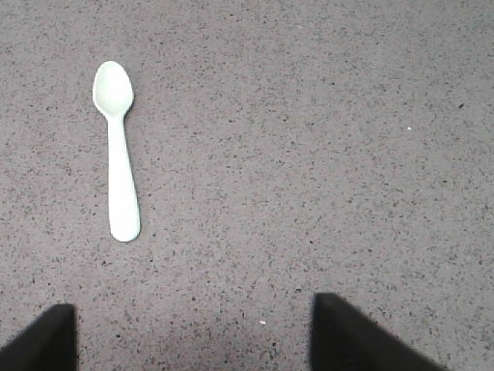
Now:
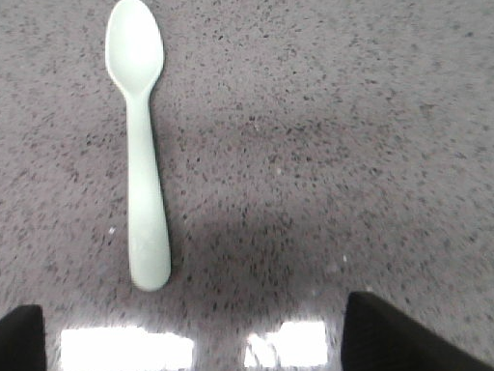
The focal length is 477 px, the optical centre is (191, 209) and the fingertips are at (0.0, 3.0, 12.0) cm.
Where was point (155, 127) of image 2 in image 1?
[127, 139]
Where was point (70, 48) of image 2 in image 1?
[68, 94]
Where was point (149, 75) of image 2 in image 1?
[122, 106]
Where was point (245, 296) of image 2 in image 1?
[195, 244]
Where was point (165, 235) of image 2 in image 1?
[136, 203]
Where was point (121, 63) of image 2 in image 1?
[104, 99]
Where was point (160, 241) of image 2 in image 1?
[132, 205]
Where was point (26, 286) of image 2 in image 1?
[29, 246]
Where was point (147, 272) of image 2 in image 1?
[122, 228]
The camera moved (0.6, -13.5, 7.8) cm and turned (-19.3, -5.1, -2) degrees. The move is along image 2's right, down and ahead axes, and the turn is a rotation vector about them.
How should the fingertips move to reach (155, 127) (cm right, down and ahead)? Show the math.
Match in image 1: (127, 139)
Lens distortion: small
Corrected for the turn = (127, 139) rotated by (19.3, 5.1, 2) degrees = (171, -41)
Disparity in y = -41 - 127 = -168 px
Pixels from centre = -41 - 209 = -250 px
Depth = (focal length * move down - pixels from centre * move ahead) / disparity = (477 * (-13.5) - (-250) * 7.8) / (-168) = (-6439.5 - (-1950)) / (-168) = -4489.5 / (-168) = 26.7 cm
Right of the camera = (x - centre x) * depth / focal length = (155 - 191) * 26.7 / 477 = -2.0 cm
Down from the camera = (y - centre y) * depth / focal length = (127 - 209) * 26.7 / 477 = -4.6 cm
Offset = (right, down, depth) - fingertips = (-2.0, -4.6, 26.7) - (0.0, 3.0, 12.0) = (-2.0, -7.6, 14.7) cm
Is that point where the fingertips would close? no
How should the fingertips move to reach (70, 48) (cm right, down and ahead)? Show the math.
Match in image 1: (68, 94)
Lens distortion: small
Corrected for the turn = (68, 94) rotated by (19.3, 5.1, 2) degrees = (105, -99)
Disparity in y = -99 - 48 = -147 px
Pixels from centre = -99 - 209 = -308 px
Depth = (focal length * move down - pixels from centre * move ahead) / disparity = (477 * (-13.5) - (-308) * 7.8) / (-147) = (-6439.5 - (-2402.4)) / (-147) = -4037.1 / (-147) = 27.5 cm
Right of the camera = (x - centre x) * depth / focal length = (70 - 191) * 27.5 / 477 = -7.0 cm
Down from the camera = (y - centre y) * depth / focal length = (48 - 209) * 27.5 / 477 = -9.3 cm
Offset = (right, down, depth) - fingertips = (-7.0, -9.3, 27.5) - (0.0, 3.0, 12.0) = (-7.0, -12.3, 15.5) cm
Is that point where the fingertips would close? no
